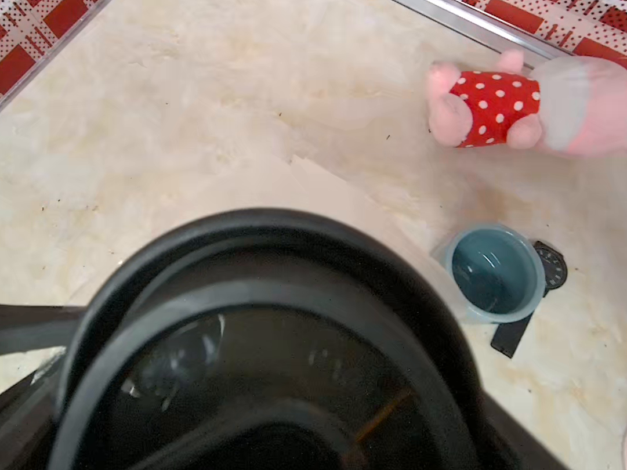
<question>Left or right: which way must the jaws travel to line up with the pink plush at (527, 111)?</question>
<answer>Easy: right.</answer>
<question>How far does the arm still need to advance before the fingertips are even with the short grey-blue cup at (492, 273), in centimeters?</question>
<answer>That'd be 23.6cm.</answer>
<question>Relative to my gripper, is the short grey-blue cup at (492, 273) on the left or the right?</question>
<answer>Confirmed: right.</answer>
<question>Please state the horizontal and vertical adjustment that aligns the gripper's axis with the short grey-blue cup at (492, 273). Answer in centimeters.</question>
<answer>Move 22.2cm to the right and 15.2cm down.</answer>
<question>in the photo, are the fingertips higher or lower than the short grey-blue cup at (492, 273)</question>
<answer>In the photo, the fingertips appear lower than the short grey-blue cup at (492, 273).</answer>
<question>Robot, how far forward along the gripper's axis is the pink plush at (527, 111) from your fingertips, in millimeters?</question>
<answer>302mm.</answer>
